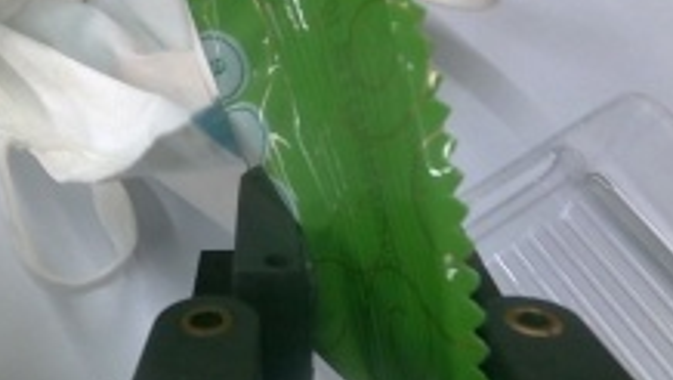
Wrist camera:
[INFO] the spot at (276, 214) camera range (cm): 9.5
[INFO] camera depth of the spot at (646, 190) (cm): 34.7
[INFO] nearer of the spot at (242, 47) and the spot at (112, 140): spot at (242, 47)
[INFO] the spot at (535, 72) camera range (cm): 37.9
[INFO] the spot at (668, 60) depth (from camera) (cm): 37.2
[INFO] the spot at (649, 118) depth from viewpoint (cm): 36.1
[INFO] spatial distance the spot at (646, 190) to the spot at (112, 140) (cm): 26.7
